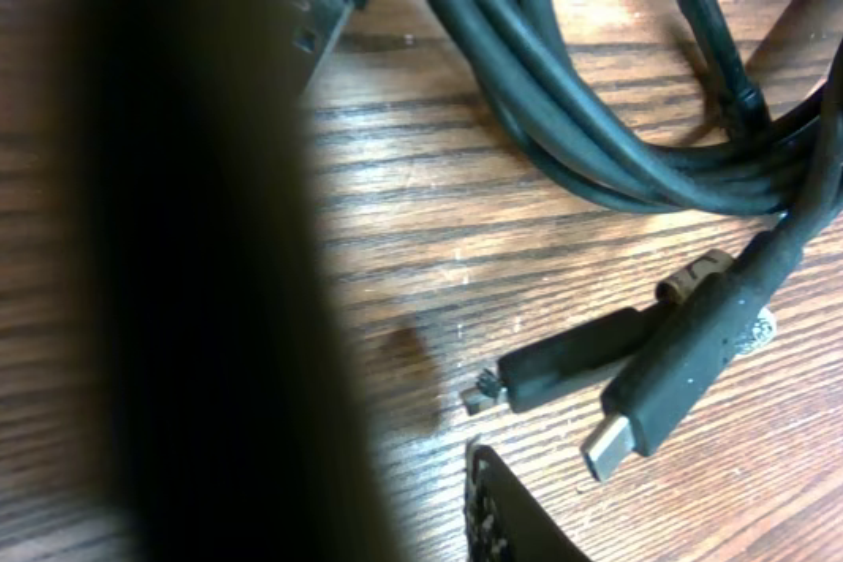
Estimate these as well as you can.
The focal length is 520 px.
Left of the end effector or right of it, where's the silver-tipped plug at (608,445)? right
